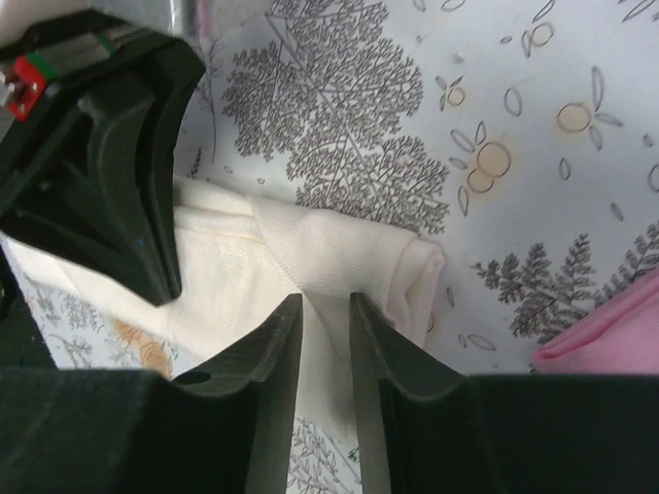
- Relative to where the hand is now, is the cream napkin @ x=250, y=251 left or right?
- left
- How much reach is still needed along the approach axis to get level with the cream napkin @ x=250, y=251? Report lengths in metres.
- ~0.031 m
